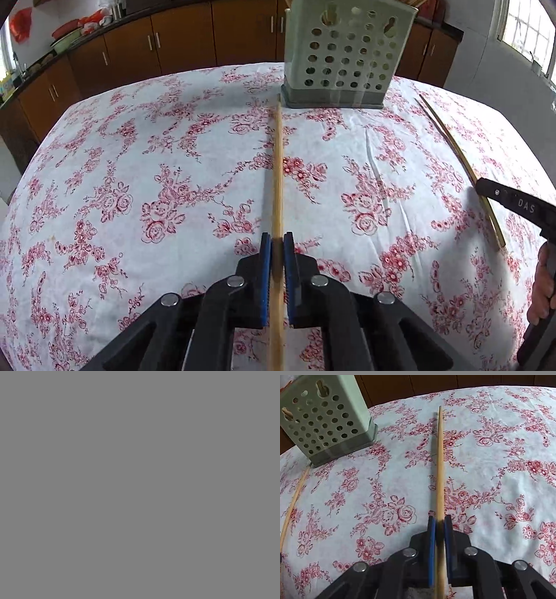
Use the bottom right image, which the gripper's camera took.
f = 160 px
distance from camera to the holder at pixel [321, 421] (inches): 7.2
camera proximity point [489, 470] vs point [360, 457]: point [489, 470]
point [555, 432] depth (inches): 6.2
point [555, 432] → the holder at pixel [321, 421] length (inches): 13.2
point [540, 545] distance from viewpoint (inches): 3.8
